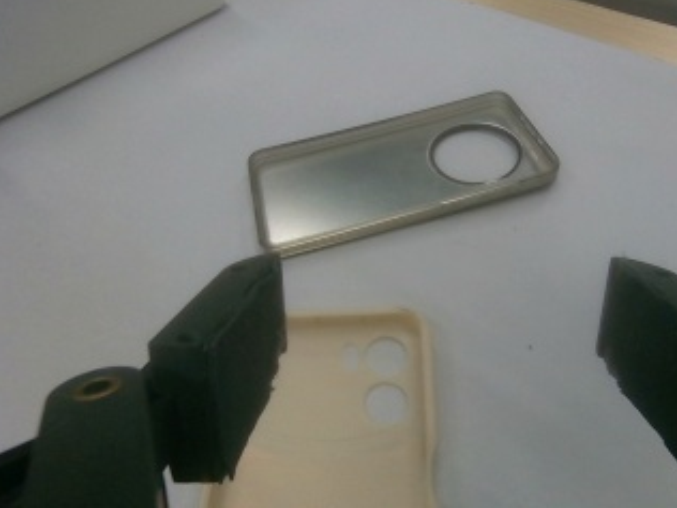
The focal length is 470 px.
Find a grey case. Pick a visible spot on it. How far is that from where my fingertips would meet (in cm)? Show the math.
Where the fingertips would meet: pixel (436, 278), depth ≈ 11.2 cm
Grey case: pixel (375, 187), depth ≈ 26.3 cm
Forward = object depth - fingertip depth = 26.3 - 11.2 = 15.1 cm
Right of the fingertips ≈ -2.2 cm
Down from the fingertips ≈ -4.2 cm
Distance = √(forward² + right² + down²) = √(15.1² + (-2.2)² + (-4.2)²) = 15.8 cm
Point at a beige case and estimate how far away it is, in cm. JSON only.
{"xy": [354, 421], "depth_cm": 18.1}
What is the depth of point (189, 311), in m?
0.074
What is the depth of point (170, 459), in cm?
6.8
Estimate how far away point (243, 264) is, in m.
0.092
